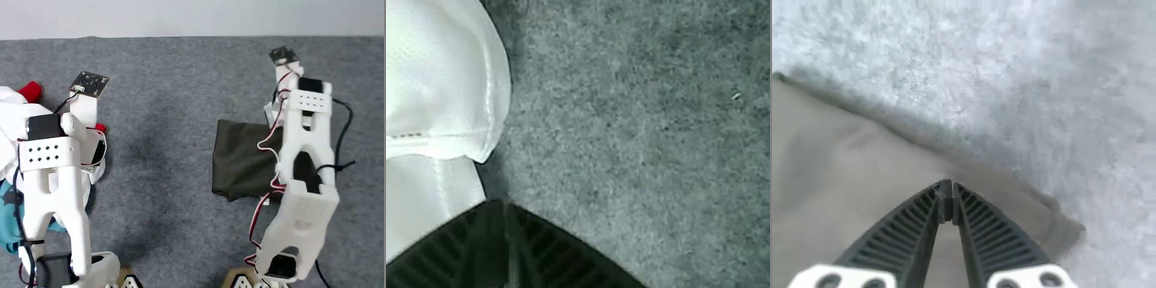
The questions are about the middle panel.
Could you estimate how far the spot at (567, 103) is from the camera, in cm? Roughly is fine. Maybe 23 cm.
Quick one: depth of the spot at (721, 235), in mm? That's 244 mm.
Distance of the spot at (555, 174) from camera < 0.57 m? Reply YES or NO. YES
